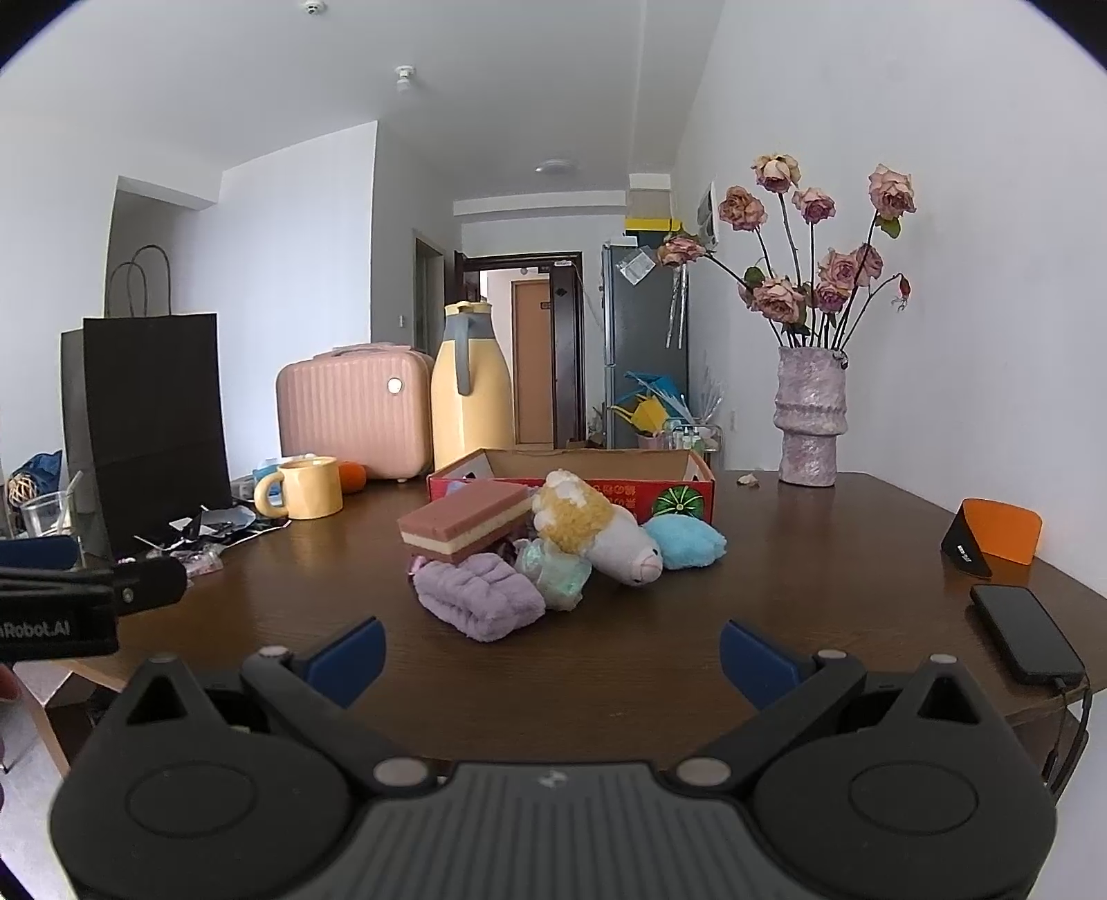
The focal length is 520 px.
Prompt: Which direction, right or left in the image, do you nudge the yellow-and-white plush at <574, 517> to move it nearer the mug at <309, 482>?
1: right
2: left
Response: 2

Prompt: Explaining to a person looking back at the camera: is the mug on their left or right relative to the blue plush at <690, 542>?
1: left
2: right
Response: 2

Prompt: Moving the yellow-and-white plush at <574, 517> and the mug only sideways so that one eclipses the other as seen from the camera, which does the eclipsing, the mug or the yellow-and-white plush at <574, 517>?
1: the yellow-and-white plush
2: the mug
Response: 1

Prompt: Suppose a half-photo thumbnail must exclude the vase. Which half, left or right, should it show?
1: right
2: left
Response: 2

Prompt: A time-of-flight sensor at the camera times light round trips. Which gives the longer round trip: the blue plush at <690, 542> or the vase?
1: the vase
2: the blue plush
Response: 1

Prompt: Assuming they are the same real size, which would fill less of this camera's frame, the vase or the blue plush at <690, 542>?
1: the blue plush
2: the vase
Response: 2

